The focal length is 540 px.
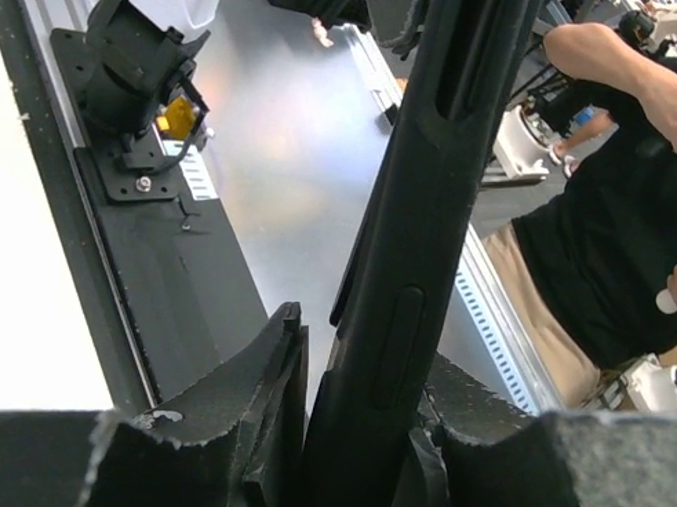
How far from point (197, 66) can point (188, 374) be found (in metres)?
0.37

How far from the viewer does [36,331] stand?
1.266 ft

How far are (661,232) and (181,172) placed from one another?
32.34 inches

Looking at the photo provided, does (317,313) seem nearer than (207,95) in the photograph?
Yes

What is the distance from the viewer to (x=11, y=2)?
0.51 m

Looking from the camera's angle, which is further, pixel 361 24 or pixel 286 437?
pixel 361 24

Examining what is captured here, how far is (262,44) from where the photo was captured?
0.74 meters

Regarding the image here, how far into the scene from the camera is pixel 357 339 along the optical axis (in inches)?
3.22

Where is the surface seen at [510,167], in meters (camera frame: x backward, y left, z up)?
(-1.048, -0.336, 0.168)

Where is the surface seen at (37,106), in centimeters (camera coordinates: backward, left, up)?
(-47.2, 26.3, 12.8)

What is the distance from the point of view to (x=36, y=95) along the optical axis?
0.48 m

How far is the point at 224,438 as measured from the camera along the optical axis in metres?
0.05

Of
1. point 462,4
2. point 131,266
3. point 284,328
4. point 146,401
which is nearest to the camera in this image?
point 462,4

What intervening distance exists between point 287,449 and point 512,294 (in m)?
0.98

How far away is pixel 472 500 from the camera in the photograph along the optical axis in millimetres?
52

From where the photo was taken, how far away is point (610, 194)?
1.00 metres

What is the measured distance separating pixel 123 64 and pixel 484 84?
0.41 metres

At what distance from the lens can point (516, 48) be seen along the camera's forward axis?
77mm

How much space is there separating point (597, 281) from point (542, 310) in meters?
0.11

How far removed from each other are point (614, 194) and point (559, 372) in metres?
0.34

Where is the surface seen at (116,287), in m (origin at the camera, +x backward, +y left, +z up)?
(-0.446, 0.183, -0.028)

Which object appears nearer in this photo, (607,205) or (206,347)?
(206,347)

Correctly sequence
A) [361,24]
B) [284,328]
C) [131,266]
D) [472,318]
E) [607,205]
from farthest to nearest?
1. [607,205]
2. [361,24]
3. [472,318]
4. [131,266]
5. [284,328]
